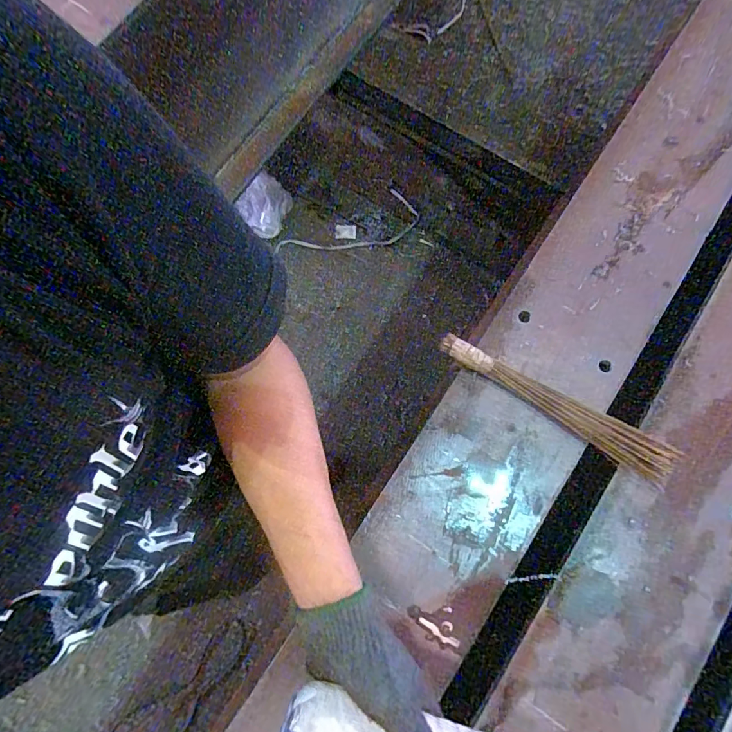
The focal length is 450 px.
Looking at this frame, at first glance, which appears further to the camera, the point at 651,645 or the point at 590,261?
the point at 590,261

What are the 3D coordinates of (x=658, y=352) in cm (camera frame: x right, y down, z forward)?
(31.5, -1.5, 48.7)

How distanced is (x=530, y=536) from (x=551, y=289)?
26.3 cm

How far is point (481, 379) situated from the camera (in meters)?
0.474

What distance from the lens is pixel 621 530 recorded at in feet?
1.463

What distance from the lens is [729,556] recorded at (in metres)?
0.438

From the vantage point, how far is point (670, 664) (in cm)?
42.1

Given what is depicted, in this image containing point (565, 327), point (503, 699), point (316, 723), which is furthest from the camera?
point (565, 327)

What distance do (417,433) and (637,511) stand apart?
229 mm

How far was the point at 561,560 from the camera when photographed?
1.451ft

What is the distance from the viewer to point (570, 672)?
0.423m

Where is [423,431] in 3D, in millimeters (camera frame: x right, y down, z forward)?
(60, 69, 471)

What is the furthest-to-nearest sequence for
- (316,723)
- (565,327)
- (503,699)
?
1. (565,327)
2. (503,699)
3. (316,723)

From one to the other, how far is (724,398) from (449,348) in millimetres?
296

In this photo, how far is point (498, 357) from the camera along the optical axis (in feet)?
1.557

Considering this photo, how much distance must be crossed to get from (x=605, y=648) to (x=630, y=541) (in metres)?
0.102

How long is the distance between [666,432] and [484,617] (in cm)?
26.2

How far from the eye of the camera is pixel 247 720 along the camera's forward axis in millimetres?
429

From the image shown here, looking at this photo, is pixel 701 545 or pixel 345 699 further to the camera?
pixel 701 545

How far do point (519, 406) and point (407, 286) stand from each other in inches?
6.74

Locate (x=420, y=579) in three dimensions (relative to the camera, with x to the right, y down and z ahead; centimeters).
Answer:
(5.3, 21.0, 44.3)

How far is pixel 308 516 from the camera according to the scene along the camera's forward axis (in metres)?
0.357
